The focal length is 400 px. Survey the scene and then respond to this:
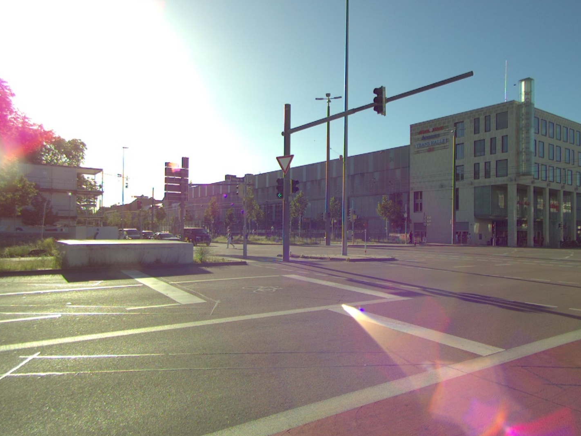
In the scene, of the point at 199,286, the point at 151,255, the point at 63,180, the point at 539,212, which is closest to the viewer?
the point at 199,286

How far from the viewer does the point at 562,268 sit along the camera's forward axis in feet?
51.7

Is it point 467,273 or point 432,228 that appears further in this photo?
point 432,228

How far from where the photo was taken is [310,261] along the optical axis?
15632 millimetres

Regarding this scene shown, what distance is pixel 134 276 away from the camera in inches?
395

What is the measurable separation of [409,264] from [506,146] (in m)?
56.7

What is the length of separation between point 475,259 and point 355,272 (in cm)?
969

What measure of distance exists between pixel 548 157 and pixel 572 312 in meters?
74.2

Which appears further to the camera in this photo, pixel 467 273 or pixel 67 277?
pixel 467 273

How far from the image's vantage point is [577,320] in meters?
6.90

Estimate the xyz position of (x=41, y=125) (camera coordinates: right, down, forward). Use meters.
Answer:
(-39.40, -14.08, 61.00)

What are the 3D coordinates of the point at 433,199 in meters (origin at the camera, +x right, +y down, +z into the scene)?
(24.71, -3.08, 72.22)

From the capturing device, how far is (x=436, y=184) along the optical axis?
71833 millimetres

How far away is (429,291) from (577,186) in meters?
83.7

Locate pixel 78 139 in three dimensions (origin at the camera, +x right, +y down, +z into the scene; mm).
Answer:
(-35020, -12404, 64005)

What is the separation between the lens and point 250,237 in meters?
49.4

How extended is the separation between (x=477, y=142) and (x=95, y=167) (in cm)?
5721

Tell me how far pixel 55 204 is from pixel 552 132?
76.4 meters

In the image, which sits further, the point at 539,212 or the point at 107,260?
the point at 539,212

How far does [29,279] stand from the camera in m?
9.03

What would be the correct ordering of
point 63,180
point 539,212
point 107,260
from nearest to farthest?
point 107,260, point 63,180, point 539,212

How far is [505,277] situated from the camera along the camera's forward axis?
12.1m

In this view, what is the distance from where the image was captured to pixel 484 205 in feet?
215
